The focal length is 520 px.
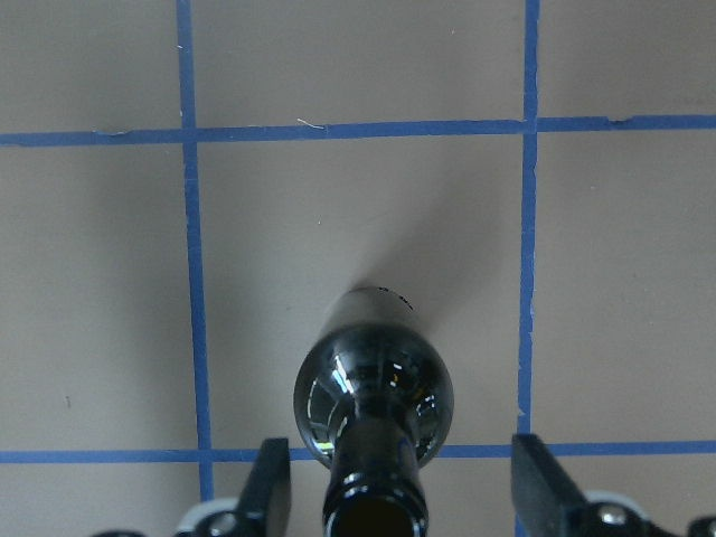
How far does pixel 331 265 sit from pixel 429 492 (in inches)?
7.47

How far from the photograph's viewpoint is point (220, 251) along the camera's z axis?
0.38 meters

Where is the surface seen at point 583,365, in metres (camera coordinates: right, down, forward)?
(0.162, 0.074, 0.383)

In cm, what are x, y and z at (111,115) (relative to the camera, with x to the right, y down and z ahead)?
(-18.2, -10.7, 37.0)

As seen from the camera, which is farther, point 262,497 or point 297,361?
point 297,361

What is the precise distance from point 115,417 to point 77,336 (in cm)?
6.9

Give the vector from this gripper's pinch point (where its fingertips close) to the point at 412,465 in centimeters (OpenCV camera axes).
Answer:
(0.4, 0.1, -0.1)

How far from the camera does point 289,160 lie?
371mm

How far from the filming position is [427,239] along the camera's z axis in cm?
37.5

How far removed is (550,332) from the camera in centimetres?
38.0

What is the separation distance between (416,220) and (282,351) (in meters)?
0.14

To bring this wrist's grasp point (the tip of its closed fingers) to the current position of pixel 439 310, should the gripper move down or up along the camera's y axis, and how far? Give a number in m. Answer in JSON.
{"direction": "up", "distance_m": 0.027}

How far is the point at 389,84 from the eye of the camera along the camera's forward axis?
0.36 meters

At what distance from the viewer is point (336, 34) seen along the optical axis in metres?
0.36

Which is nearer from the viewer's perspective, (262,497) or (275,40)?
(262,497)

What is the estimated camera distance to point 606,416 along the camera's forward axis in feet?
1.27

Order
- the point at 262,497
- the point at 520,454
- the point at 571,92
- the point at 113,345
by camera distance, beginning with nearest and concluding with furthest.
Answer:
the point at 262,497, the point at 520,454, the point at 571,92, the point at 113,345

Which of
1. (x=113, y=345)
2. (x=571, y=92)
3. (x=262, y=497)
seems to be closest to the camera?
(x=262, y=497)

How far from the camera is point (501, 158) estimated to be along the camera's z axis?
36.7cm

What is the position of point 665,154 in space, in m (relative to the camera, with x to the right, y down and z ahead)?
(0.213, -0.078, 0.365)

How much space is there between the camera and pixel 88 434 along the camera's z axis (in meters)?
0.40

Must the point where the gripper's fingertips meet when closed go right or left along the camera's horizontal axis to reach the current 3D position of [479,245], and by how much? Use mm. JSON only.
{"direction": "right", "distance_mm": 72}

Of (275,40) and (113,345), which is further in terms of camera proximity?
(113,345)

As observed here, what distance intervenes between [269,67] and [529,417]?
31.8 centimetres

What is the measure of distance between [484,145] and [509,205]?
0.150ft

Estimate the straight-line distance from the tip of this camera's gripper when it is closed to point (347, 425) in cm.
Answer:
3.3

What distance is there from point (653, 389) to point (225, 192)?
34.8 cm
